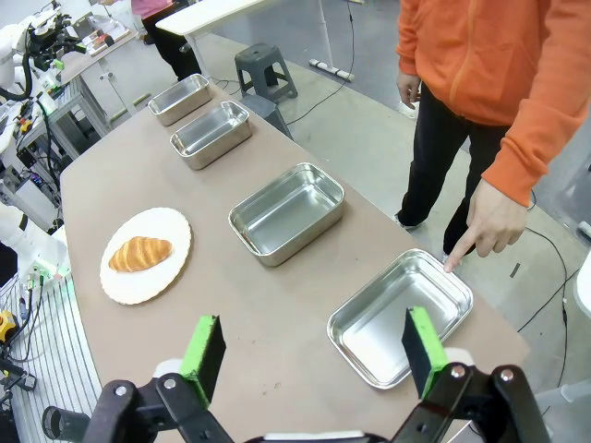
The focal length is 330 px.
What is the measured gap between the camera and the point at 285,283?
532mm

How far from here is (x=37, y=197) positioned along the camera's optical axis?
1.947 meters

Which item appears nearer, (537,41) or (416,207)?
(537,41)

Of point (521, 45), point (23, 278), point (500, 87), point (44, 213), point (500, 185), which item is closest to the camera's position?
point (500, 185)

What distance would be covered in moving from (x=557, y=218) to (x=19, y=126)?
3.229m

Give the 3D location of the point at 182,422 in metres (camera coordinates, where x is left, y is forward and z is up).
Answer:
(0.034, 0.083, -0.057)

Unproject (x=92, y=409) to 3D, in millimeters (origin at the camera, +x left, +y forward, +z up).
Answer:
(480, 602, -427)

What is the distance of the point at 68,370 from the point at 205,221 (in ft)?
1.859

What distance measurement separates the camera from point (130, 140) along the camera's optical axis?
905 millimetres

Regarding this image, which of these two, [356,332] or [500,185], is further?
[356,332]

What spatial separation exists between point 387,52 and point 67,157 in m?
2.548

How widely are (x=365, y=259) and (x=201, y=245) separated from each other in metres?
0.303

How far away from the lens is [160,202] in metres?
0.711

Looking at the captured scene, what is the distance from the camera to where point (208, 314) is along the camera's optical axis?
531mm

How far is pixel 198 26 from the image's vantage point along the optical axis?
1405mm

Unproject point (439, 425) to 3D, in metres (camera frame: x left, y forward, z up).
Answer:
(-0.040, 0.077, -0.056)

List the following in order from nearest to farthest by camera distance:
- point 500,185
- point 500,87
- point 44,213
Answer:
point 500,185, point 500,87, point 44,213

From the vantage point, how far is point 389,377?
0.415 meters

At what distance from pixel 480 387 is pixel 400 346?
0.370 metres

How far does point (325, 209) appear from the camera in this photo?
0.598 metres

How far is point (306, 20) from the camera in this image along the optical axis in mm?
2599

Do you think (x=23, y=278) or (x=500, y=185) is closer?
(x=500, y=185)

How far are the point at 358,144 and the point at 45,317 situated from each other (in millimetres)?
1832
